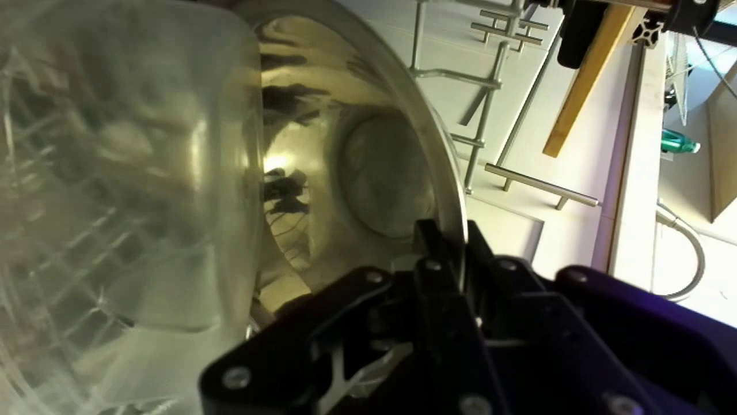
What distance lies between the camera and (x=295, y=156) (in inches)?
8.92

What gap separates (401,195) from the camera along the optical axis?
0.206 metres

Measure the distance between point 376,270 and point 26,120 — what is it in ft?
0.380

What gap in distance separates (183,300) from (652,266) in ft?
1.852

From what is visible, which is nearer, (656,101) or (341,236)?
(341,236)

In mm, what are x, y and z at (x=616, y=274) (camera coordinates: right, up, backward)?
(296, -80, -509)

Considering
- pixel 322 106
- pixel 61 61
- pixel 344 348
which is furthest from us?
pixel 322 106

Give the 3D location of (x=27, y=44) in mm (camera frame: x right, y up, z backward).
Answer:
(-105, 50, -129)

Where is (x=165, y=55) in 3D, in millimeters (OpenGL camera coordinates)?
(-68, 50, -139)

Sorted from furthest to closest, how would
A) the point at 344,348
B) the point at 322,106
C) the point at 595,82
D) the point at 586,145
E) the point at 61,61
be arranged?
1. the point at 586,145
2. the point at 595,82
3. the point at 322,106
4. the point at 61,61
5. the point at 344,348

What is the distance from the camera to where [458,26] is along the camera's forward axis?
0.934m

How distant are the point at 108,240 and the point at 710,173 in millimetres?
1996

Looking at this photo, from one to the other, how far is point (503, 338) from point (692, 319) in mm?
44

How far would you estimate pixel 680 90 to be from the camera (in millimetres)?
1246

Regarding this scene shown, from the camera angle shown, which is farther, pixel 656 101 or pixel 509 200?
pixel 656 101

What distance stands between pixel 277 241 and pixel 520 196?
45.4 cm

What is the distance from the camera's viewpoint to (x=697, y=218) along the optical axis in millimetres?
1471

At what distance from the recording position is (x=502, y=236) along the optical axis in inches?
22.08

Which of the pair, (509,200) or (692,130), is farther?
(692,130)

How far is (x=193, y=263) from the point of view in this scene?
0.149 m

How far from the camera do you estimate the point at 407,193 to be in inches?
8.00

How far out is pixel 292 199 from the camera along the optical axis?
0.235 metres

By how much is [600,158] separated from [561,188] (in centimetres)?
14.7
